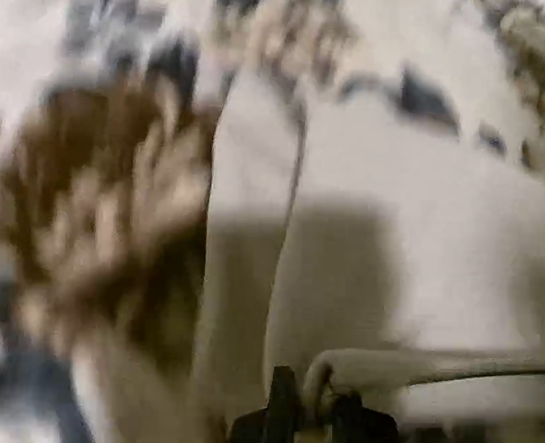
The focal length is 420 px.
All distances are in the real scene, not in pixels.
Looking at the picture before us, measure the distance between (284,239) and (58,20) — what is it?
0.185m

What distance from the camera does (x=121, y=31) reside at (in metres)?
0.208

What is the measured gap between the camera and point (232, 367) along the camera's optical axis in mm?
159

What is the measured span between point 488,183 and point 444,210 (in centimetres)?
3.9

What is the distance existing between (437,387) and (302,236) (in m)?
0.082

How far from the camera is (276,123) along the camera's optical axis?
206 mm

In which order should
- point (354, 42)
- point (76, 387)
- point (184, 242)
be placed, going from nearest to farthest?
point (76, 387) < point (184, 242) < point (354, 42)

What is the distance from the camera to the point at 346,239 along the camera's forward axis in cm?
17.6

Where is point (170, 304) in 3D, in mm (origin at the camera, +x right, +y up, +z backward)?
(-42, -33, -163)

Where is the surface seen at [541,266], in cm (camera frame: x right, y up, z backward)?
(14.3, -2.0, -18.9)

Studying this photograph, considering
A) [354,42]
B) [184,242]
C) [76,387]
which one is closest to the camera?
[76,387]

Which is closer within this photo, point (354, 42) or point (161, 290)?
point (161, 290)

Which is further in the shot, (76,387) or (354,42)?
(354,42)

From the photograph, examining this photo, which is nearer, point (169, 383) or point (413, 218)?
point (169, 383)

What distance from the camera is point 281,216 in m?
0.184

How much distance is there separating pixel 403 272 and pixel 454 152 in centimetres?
8.2

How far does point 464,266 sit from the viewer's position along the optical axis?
0.598ft

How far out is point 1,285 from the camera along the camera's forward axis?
14.8 cm

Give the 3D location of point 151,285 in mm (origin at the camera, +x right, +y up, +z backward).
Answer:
(-50, -25, -164)

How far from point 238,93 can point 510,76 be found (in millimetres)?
221

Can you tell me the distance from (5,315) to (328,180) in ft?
0.498

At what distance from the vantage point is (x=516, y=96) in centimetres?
27.1

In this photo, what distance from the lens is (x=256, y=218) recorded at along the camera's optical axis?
182 millimetres
